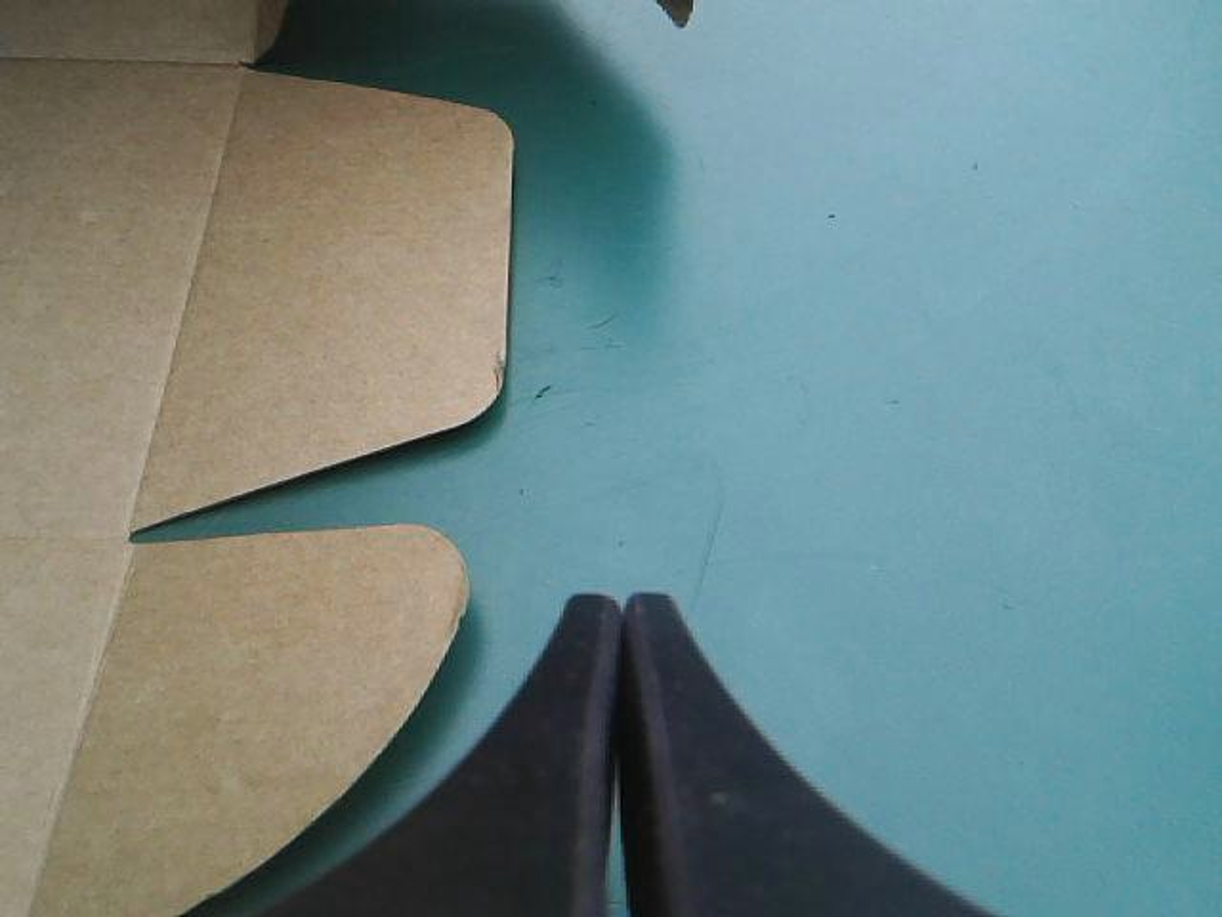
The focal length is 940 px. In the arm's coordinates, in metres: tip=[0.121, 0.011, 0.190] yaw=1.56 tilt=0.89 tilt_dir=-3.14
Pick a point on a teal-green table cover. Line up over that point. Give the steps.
Teal-green table cover: at (917, 383)
Where the gripper would land: (611, 798)
Gap right in the image ≈ 0.088 m
Gap up in the image ≈ 0.117 m
Image right, in the arm's axes = (cos(yaw), sin(yaw)) = (cos(1.56), sin(1.56)) = (0.011, 1.000)
Image up, in the arm's axes = (-sin(yaw), cos(yaw)) = (-1.000, 0.011)
Move = gap right × image right + gap up × image up = 0.088 × (0.011, 1.000) + 0.117 × (-1.000, 0.011) = (-0.116, 0.089) m
New position = tip + move = (0.121, 0.011) + (-0.116, 0.089) = (0.005, 0.100) m
Length of the move = √((-0.116)² + 0.089²) = 0.146 m
Lined up to begin with (within 0.02 m)? 0.146 ≥ 0.02, so no
